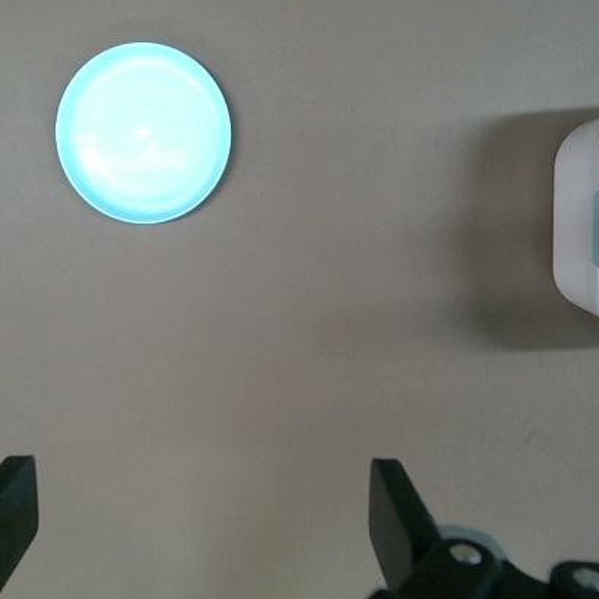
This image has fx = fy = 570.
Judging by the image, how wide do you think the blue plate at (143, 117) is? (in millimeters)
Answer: 185 millimetres
